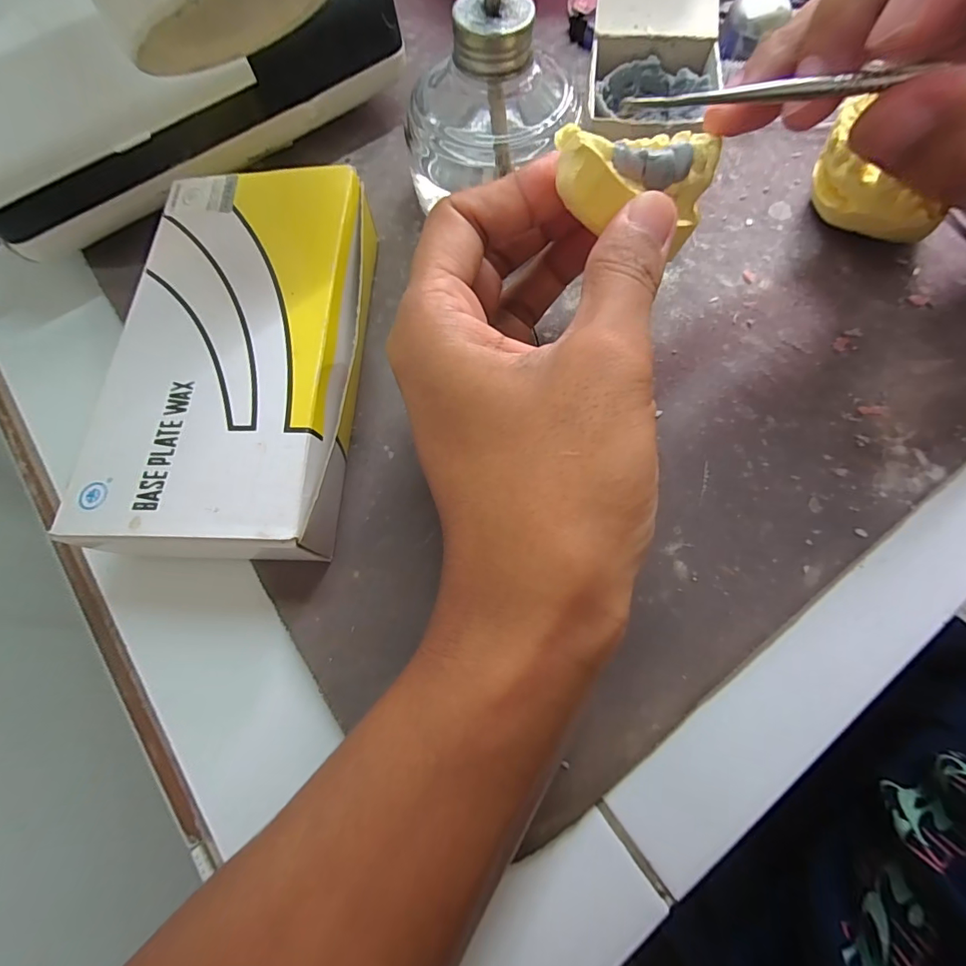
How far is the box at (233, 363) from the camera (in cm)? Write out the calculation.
Edge pixels: (216, 175), (216, 557)
Real size ≈ 14.5 cm
Apparent size = 557 - 175 = 382 px
Focal length ≈ 450 px
Distance from the camera = focal length · real size / apparent size = 450 · 14.5 / 382 = 17.1 cm
